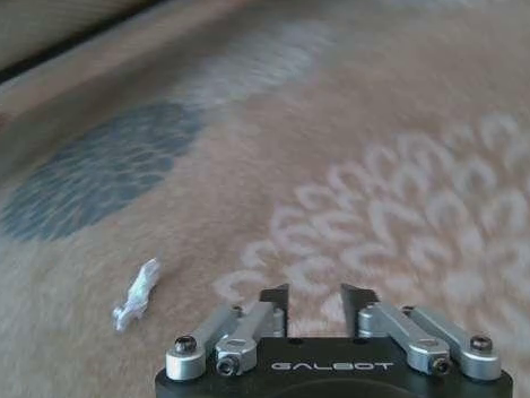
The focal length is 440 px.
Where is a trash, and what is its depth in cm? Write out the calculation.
Position in the image: (138, 293)
Endpoints: (116, 329), (159, 264)
Size in pixels = sqrt((159 - 116)^2 + (329 - 264)^2) = 78 px
Actual size: about 7.5 cm
Distance from the camera = focal length * actual size / size in pixels = 440 * 7.5 / 78 = 42.3 cm
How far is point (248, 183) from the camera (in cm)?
54.6
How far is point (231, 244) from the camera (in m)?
0.470
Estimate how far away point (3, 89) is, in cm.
149.5
